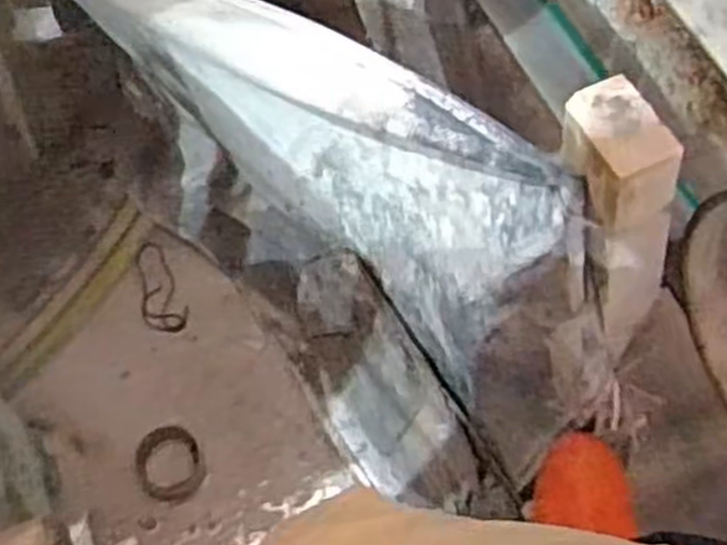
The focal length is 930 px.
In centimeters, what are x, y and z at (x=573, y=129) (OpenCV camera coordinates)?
(14.7, -10.1, 64.3)

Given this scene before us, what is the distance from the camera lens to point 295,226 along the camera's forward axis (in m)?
1.250

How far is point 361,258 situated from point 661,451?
1.684 feet

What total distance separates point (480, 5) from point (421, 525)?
0.748 meters

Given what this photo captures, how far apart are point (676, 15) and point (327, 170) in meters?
0.424

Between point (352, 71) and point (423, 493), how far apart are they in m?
0.649

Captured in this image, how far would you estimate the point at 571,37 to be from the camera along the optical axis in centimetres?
98.0

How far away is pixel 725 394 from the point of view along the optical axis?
78.1 centimetres

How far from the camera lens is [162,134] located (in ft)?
4.442

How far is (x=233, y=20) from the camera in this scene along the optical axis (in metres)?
0.734

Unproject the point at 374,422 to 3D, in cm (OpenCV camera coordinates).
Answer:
(1.5, 19.4, 125.3)

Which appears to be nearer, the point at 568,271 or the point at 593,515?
the point at 568,271

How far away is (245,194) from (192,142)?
124 mm

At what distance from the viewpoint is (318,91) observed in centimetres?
73.2

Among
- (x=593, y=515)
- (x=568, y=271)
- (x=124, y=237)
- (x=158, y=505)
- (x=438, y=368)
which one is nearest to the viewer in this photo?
(x=568, y=271)

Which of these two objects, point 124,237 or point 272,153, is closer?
point 272,153

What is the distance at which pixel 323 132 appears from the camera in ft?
2.825

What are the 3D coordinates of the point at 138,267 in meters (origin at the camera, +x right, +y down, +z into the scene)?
(-0.331, -0.011, 1.375)

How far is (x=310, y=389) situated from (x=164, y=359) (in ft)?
0.678

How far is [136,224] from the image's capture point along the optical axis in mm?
1381

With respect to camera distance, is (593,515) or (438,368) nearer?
(593,515)

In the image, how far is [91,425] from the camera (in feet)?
4.159

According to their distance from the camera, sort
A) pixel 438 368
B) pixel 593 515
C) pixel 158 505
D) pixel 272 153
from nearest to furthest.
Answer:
pixel 593 515 < pixel 272 153 < pixel 438 368 < pixel 158 505
